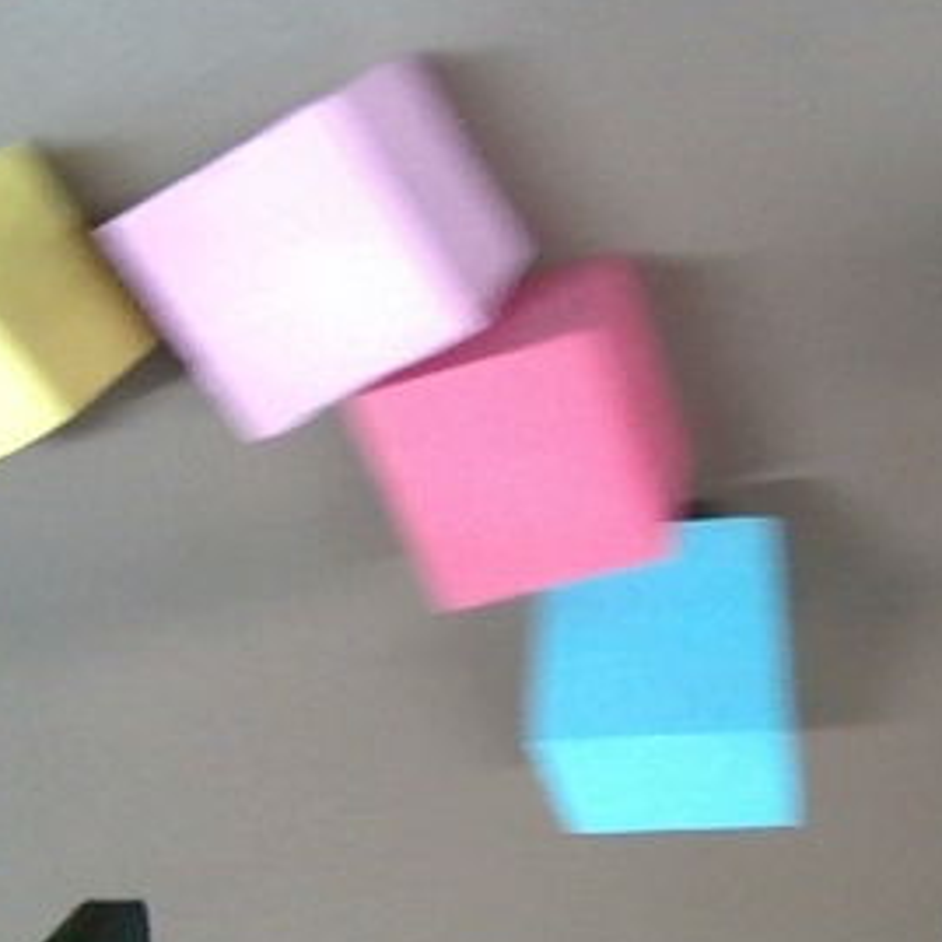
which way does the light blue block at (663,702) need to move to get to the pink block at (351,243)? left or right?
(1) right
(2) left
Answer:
(2) left
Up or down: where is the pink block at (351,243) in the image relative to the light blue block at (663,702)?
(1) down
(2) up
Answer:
(2) up
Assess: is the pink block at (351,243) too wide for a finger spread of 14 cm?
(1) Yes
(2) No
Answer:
(2) No
